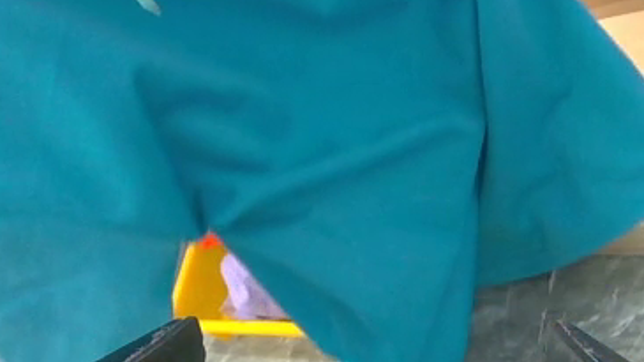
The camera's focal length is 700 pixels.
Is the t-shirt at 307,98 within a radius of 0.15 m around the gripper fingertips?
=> No
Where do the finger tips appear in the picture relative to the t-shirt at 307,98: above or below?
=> Below
